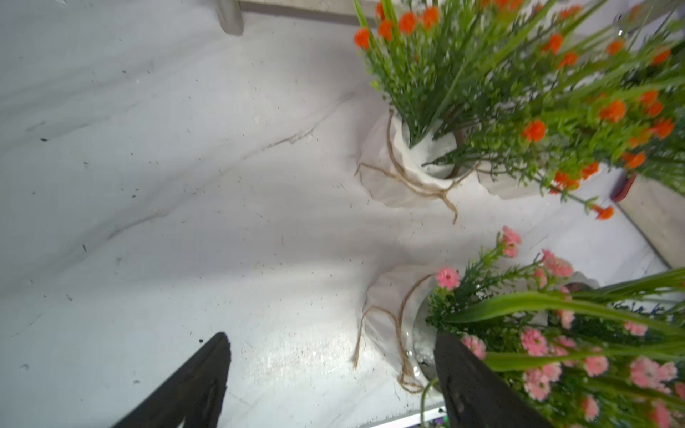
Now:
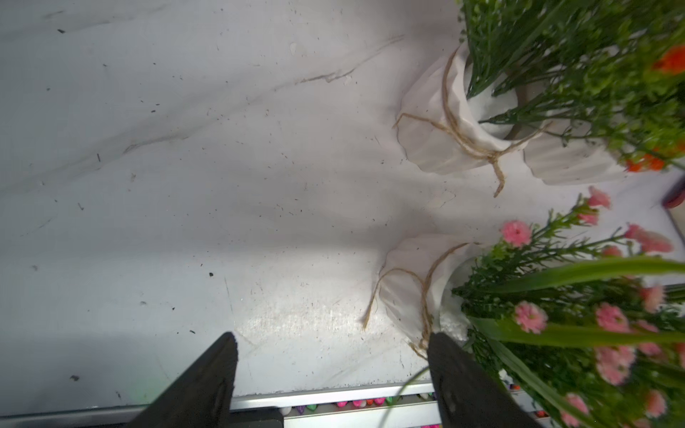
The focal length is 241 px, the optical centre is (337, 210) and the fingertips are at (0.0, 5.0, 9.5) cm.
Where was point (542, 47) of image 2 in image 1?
[460, 102]
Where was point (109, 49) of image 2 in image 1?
[88, 148]
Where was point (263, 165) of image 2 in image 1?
[240, 228]
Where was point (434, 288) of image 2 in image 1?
[405, 323]
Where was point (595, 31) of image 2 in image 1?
[494, 91]
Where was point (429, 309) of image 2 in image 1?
[404, 344]
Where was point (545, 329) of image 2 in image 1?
[485, 357]
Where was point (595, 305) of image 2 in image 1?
[521, 330]
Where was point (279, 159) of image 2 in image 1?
[255, 219]
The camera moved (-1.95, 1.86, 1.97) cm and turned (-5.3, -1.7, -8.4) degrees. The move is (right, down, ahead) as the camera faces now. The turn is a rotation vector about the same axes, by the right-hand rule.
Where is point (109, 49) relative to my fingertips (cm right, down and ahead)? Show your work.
Same point in image 1: (88, 148)
Lens distortion: small, but non-square pixels can throw off triangulation
Depth ≈ 19.0 cm
Right of the camera ≈ -18.1 cm
Down from the camera ≈ -12.0 cm
From the fingertips = (right, down, depth) - fingertips = (-18.1, -12.0, 19.0) - (0.0, 5.0, 9.5) = (-18.1, -17.0, 9.5) cm
Between the fingers? no
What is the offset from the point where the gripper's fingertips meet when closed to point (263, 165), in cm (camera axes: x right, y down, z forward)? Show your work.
Same point in image 1: (240, 228)
Lens distortion: small, but non-square pixels can throw off triangulation
Depth ≈ 21.1 cm
Right of the camera ≈ -6.5 cm
Down from the camera ≈ -3.7 cm
From the fingertips = (right, down, depth) - fingertips = (-6.5, -3.7, 21.1) - (0.0, 5.0, 9.5) = (-6.5, -8.7, 11.6) cm
Between the fingers? no
